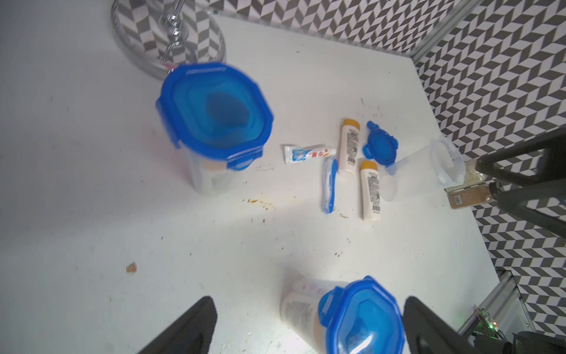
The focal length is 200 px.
The toothpaste tube at <297, 154> lies ahead of the gripper tips, along the gripper axis, by 285 mm.
To line the gripper up with the white bottle at <350, 126>, it needs to move 106 mm right.
Along the gripper's pointing direction, the white bottle at <350, 126> lies ahead of the fingertips by 364 mm.
The lateral move that lines the hand up with the toothpaste tube at <297, 154> is 4 mm left.
